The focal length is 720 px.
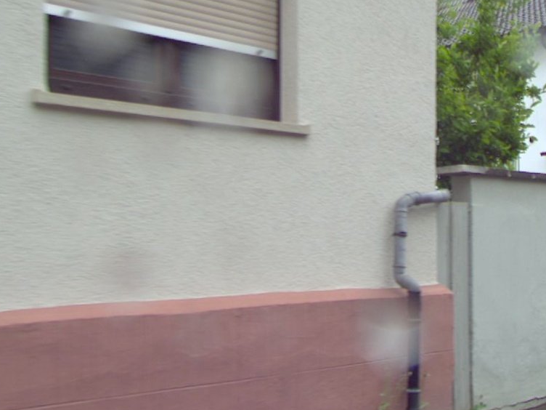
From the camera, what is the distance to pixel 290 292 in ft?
13.3

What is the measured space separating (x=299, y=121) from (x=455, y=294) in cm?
161

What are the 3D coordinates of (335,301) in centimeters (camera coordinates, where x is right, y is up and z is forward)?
(36, -53, 415)

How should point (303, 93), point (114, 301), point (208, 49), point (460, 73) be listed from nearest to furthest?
point (114, 301) → point (208, 49) → point (303, 93) → point (460, 73)

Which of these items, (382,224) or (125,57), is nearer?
(382,224)

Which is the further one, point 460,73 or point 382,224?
point 460,73

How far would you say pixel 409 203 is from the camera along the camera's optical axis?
4761 mm

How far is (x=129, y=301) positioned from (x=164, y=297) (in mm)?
186

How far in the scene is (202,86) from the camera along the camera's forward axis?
4035 millimetres

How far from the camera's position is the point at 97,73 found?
3648mm

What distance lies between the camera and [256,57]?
4375 millimetres

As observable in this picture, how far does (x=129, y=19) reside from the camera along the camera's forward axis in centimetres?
377

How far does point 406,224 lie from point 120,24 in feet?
7.24

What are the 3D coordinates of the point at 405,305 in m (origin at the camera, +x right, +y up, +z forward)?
(0.83, -0.61, 4.49)

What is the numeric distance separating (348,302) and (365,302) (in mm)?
131

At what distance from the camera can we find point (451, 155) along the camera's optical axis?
6.40 meters

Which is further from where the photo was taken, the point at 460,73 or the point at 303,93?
the point at 460,73

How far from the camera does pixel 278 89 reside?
433 centimetres

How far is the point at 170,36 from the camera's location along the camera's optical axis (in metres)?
3.89

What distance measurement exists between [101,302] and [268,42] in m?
1.81

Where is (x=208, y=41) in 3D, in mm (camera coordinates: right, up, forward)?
(-357, 867, 4022)

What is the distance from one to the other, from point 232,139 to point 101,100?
781 mm

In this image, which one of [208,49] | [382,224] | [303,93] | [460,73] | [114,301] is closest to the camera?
[114,301]
